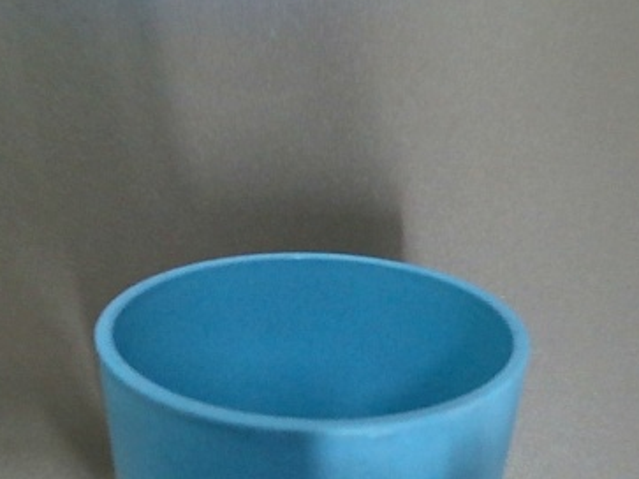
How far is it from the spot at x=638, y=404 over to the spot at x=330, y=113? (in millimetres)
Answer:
119 mm
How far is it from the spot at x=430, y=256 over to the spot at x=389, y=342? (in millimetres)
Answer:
32 mm
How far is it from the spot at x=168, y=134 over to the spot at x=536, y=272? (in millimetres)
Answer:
100 mm
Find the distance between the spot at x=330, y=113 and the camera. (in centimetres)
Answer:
17.0 cm
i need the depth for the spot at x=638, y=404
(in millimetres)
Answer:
187 mm
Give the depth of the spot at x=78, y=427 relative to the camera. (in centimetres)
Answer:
16.9 cm
